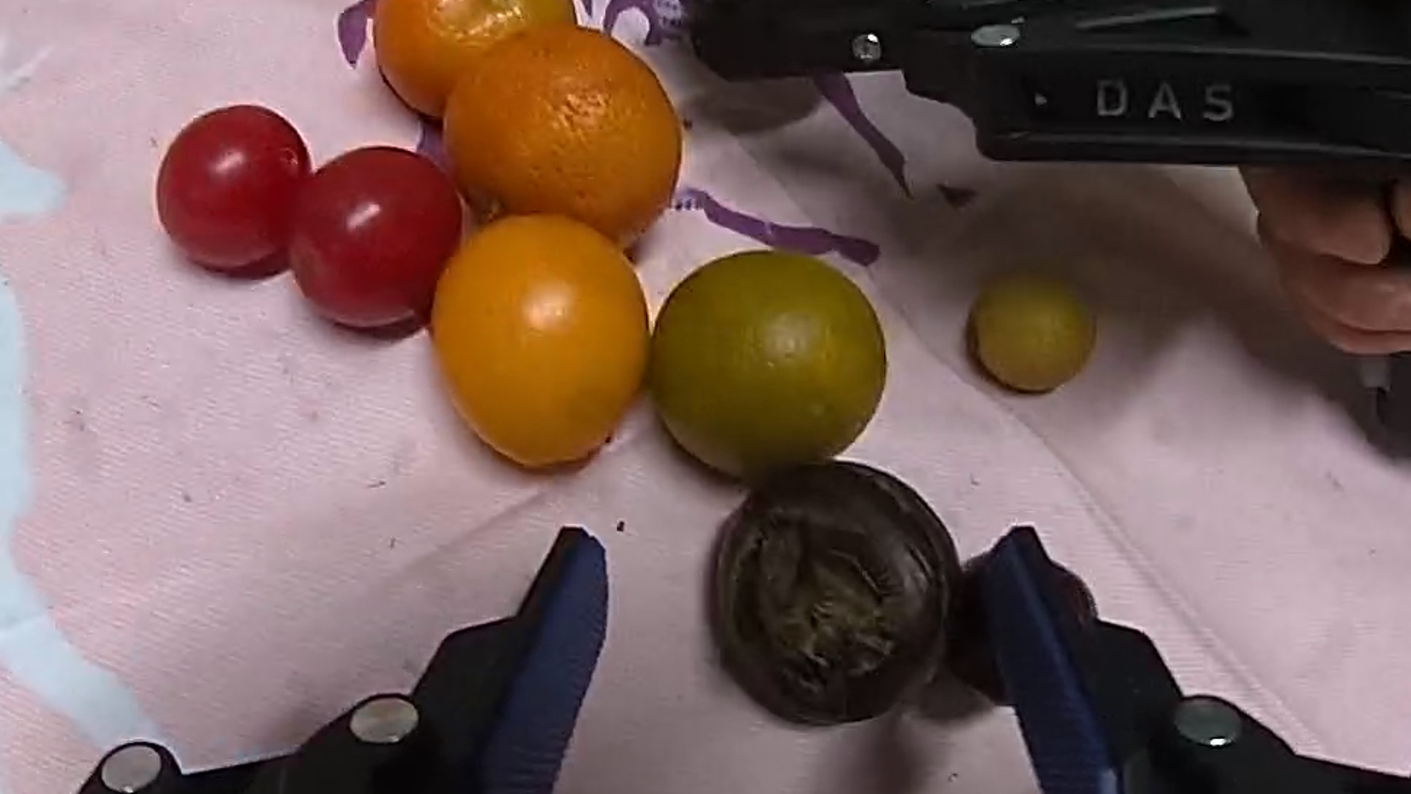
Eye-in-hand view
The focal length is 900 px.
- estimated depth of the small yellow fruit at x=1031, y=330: 170 millimetres.
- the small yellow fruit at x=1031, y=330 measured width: 27 millimetres.
